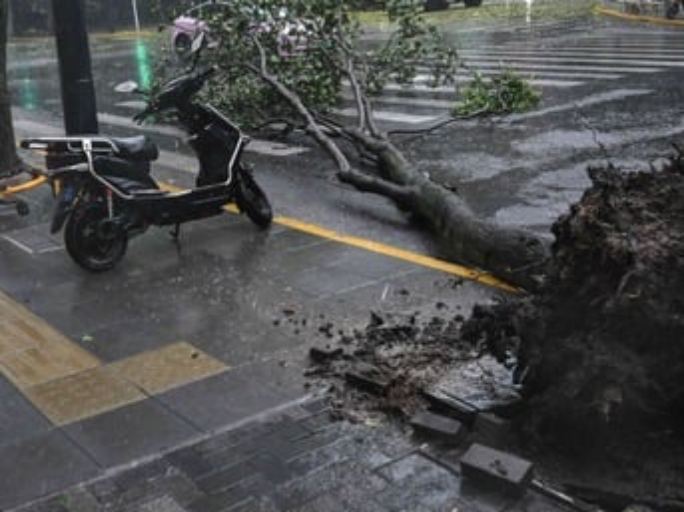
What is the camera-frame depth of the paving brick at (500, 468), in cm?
347.5
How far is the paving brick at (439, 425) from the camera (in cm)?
389.4
